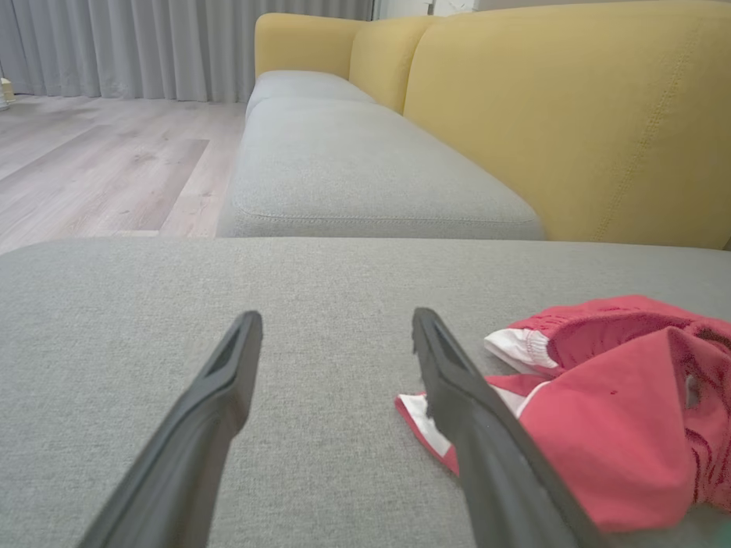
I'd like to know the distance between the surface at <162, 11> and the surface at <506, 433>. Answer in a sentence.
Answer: A straight line from the surface at <162, 11> to the surface at <506, 433> would be 392.6 cm long.
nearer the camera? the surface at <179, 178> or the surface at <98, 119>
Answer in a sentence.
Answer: Looking at the surface at <179, 178> and the surface at <98, 119>, the camera sits closer to the surface at <179, 178>.
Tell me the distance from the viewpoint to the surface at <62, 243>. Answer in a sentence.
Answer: The image puts the surface at <62, 243> at a depth of 38.5 cm.
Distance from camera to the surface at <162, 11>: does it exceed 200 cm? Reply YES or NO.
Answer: YES
